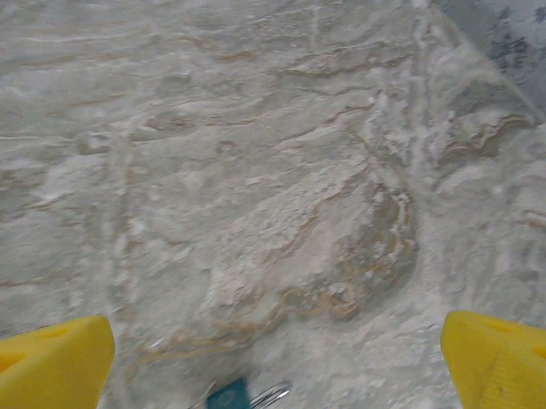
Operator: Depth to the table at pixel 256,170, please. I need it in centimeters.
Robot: Around 24.7cm.
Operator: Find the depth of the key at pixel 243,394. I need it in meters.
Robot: Around 0.192m.
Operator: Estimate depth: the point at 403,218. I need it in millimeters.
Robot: Around 230mm.
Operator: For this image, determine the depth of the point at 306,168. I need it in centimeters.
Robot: Around 24.6cm.
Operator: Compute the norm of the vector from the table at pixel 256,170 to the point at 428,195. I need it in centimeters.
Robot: Around 12.5cm.
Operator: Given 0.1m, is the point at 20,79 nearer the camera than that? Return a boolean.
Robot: False
